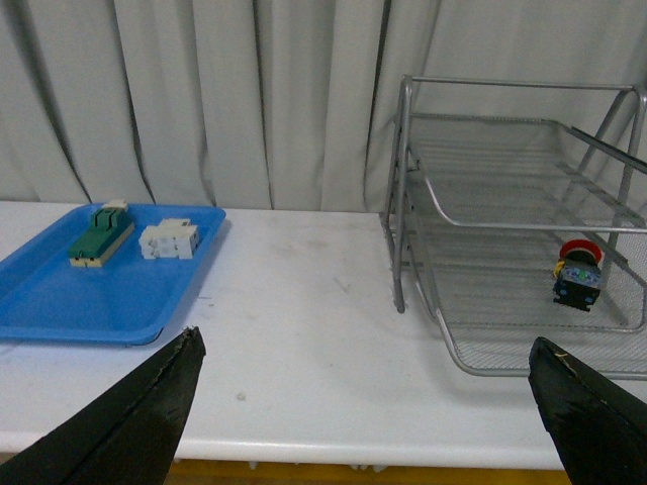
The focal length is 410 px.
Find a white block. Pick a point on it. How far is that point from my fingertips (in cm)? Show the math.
Where the fingertips would meet: at (358, 333), depth: about 10.2 cm
White block: at (168, 240), depth: about 60.5 cm
Ahead = object depth - fingertip depth = 60.5 - 10.2 = 50.3 cm
Right of the fingertips: about -24.1 cm
Down from the fingertips: about -3.3 cm
Straight-line distance = sqrt(ahead^2 + right^2 + down^2) = sqrt(50.3^2 + (-24.1)^2 + (-3.3)^2) = 55.9 cm
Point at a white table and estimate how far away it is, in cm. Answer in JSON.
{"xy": [303, 293], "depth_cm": 54.3}
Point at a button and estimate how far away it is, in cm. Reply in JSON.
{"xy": [580, 276], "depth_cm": 38.8}
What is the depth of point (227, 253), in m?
0.624
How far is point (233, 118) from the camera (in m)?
0.643
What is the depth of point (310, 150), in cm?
68.3
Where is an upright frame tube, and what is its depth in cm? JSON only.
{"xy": [400, 181], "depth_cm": 50.8}
